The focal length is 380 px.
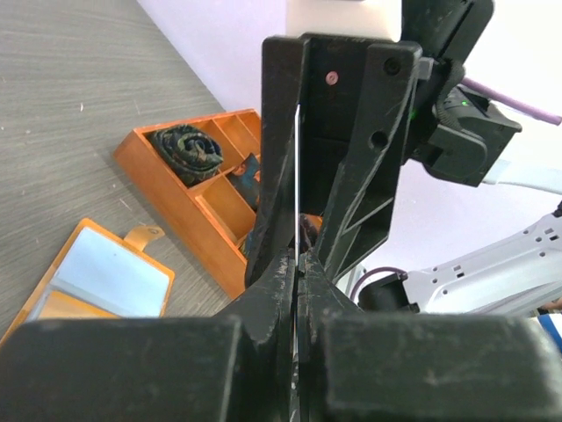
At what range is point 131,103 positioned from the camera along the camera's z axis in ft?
1.747

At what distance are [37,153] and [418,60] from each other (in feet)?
1.179

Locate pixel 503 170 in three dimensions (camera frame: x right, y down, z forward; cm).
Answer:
(17.9, -3.2, 29.4)

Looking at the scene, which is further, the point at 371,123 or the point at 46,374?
the point at 371,123

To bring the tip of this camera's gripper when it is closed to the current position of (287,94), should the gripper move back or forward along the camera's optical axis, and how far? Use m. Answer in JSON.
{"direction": "forward", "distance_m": 0.028}

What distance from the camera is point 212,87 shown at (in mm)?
757

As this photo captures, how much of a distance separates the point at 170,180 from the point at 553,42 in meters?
0.610

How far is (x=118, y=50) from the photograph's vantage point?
58.7 centimetres

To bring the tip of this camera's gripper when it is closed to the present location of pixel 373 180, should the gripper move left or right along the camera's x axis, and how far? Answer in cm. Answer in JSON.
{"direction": "right", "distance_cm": 4.3}

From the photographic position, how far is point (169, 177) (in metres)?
0.425

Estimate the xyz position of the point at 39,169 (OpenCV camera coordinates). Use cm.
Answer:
(-22.4, -3.9, 36.3)

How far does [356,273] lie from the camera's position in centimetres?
76.2

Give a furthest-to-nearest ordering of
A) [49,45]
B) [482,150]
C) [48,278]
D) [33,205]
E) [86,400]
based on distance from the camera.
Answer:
1. [49,45]
2. [33,205]
3. [48,278]
4. [482,150]
5. [86,400]

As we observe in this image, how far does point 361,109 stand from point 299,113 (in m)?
0.030

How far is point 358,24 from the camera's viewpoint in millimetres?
170

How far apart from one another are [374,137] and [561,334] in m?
1.626

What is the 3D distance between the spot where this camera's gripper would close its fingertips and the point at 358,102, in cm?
7.6

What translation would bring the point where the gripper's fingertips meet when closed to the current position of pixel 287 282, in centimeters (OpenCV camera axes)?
(-0.4, 0.1, -4.4)

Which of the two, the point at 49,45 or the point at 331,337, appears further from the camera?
the point at 49,45

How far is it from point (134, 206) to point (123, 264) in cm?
9.0

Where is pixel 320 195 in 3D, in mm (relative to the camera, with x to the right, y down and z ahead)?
(22, -9, 211)

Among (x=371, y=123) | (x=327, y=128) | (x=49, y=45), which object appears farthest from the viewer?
(x=49, y=45)

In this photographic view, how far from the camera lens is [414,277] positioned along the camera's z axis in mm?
458

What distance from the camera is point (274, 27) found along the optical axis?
689mm

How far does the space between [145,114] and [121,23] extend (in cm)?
21.7

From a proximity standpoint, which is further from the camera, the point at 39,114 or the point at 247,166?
the point at 247,166

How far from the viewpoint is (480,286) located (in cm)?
41.0
